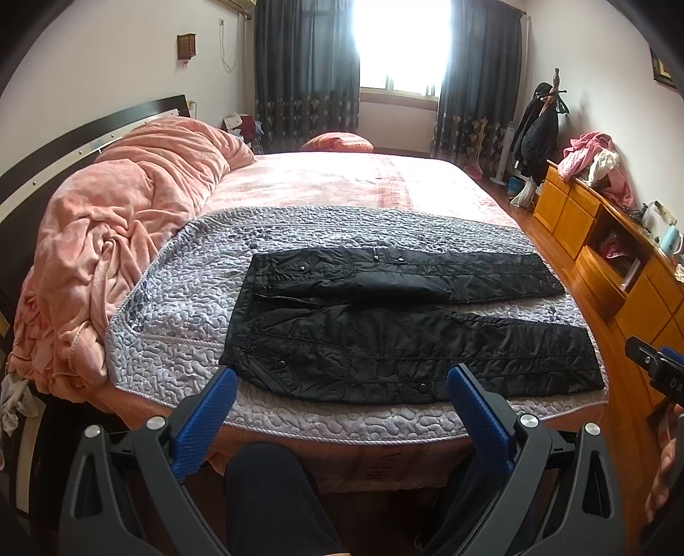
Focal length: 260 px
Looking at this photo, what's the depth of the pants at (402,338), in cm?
Roughly 46 centimetres.
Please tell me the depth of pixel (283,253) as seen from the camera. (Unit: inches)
Roughly 25 inches.
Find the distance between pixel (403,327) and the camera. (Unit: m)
Roughly 0.47 metres.
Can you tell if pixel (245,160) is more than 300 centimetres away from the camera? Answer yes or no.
No.
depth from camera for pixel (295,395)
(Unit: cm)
Roughly 39 centimetres.
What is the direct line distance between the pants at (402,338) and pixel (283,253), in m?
Roughly 0.35 metres.
